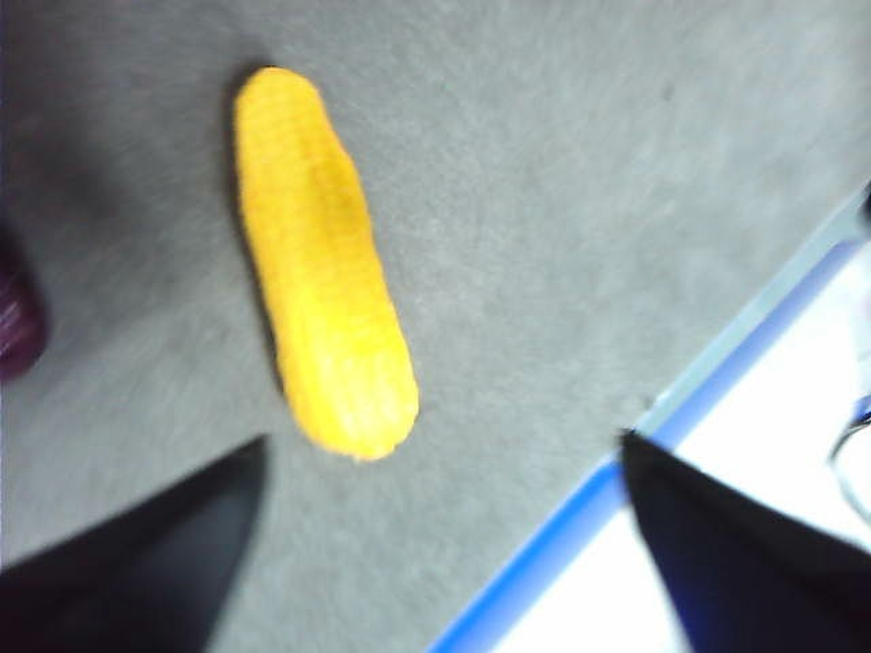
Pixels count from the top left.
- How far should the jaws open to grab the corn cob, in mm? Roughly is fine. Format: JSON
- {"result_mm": 41}
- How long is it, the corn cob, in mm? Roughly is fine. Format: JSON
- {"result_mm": 137}
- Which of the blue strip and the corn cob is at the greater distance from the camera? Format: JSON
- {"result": "blue strip"}
